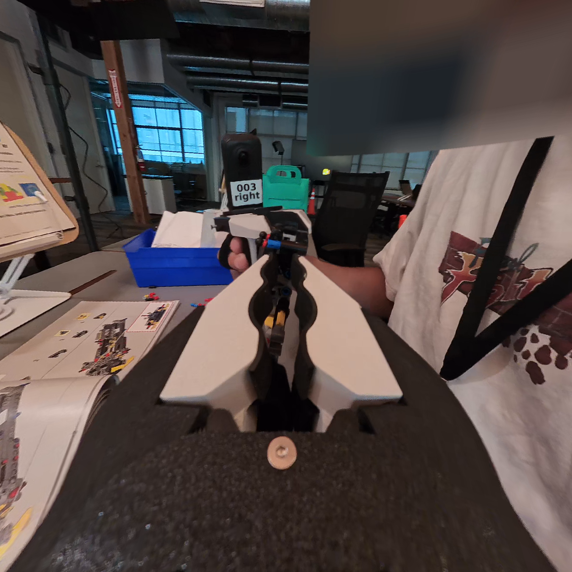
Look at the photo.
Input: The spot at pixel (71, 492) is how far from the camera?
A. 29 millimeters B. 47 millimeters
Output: B.
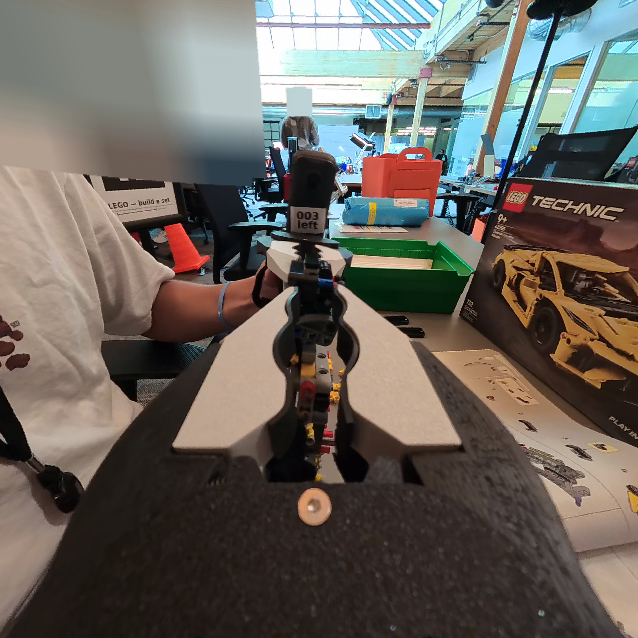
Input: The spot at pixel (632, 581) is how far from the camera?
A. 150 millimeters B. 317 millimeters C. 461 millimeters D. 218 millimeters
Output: D.
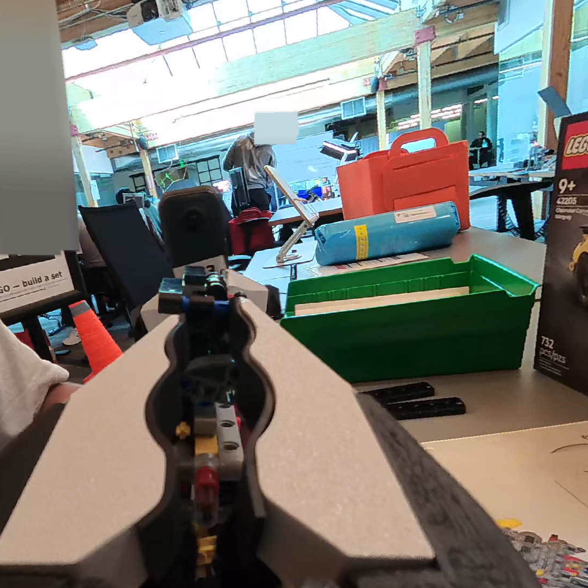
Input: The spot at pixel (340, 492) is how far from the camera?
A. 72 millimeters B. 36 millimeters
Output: A.
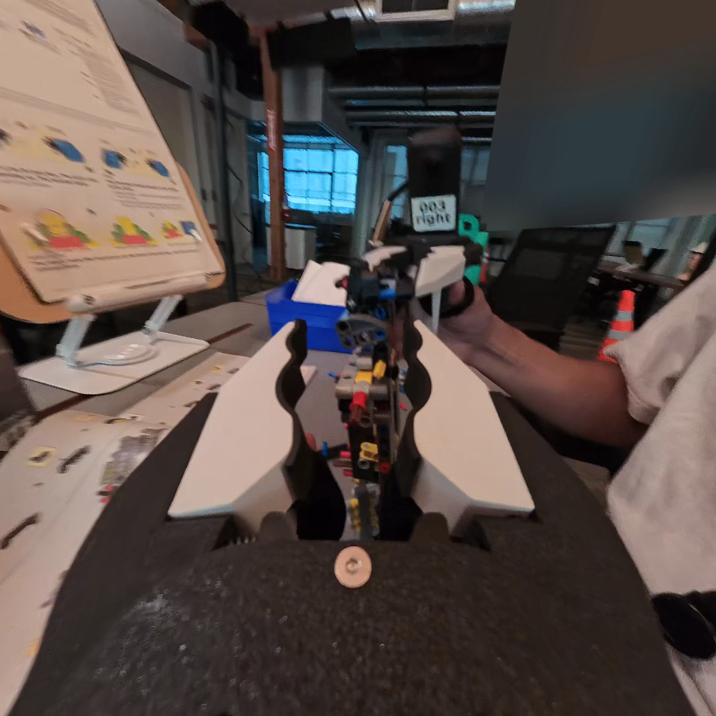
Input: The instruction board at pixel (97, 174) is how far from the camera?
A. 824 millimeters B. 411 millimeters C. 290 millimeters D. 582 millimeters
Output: B.
